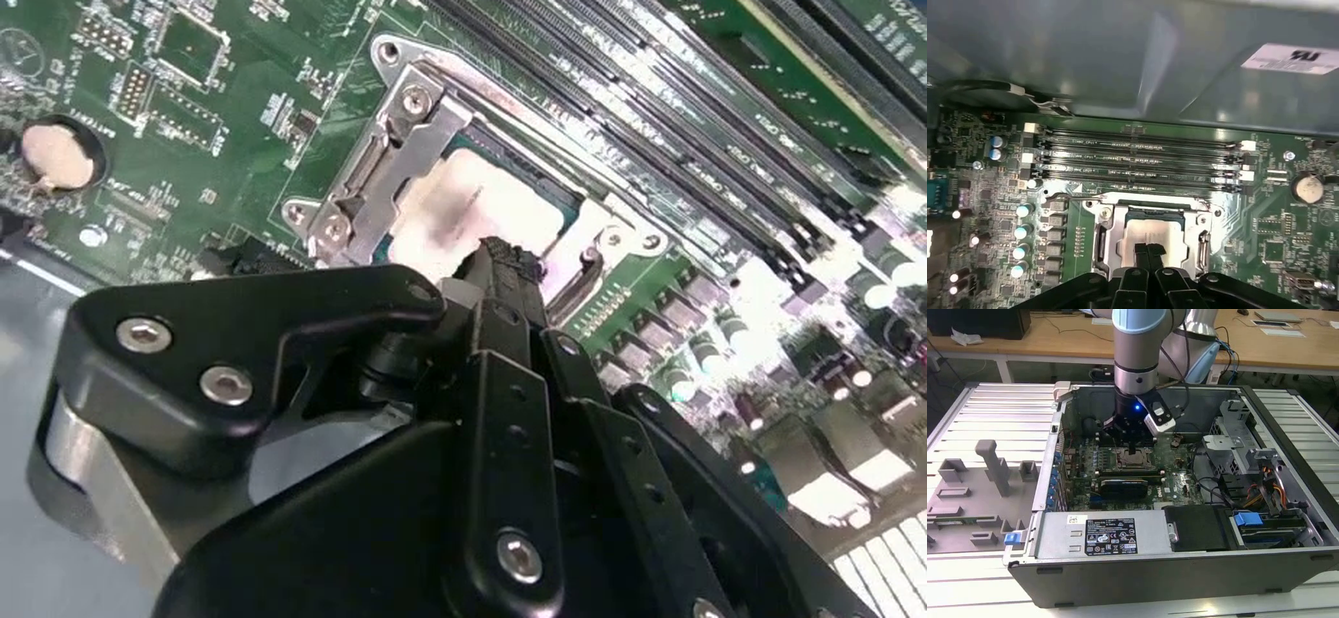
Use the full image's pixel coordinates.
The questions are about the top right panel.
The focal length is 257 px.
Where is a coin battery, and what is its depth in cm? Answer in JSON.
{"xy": [1306, 188], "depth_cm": 18.5}
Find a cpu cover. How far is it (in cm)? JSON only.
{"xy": [1107, 235], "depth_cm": 17.8}
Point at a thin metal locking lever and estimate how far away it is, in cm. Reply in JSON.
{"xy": [1205, 239], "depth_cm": 18.0}
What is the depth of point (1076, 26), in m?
0.08
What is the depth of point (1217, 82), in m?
0.11
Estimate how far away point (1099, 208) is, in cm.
18.1
